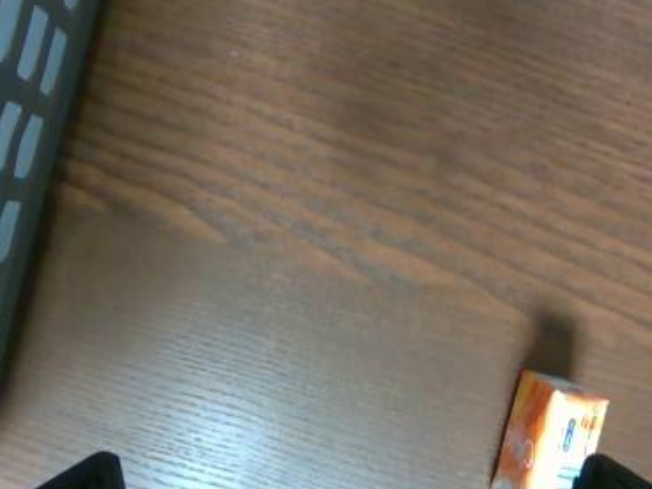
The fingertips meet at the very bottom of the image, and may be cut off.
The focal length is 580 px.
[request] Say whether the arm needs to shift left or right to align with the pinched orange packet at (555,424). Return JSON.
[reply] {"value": "right"}
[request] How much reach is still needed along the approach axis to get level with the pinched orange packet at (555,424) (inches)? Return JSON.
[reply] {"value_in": 4.8}
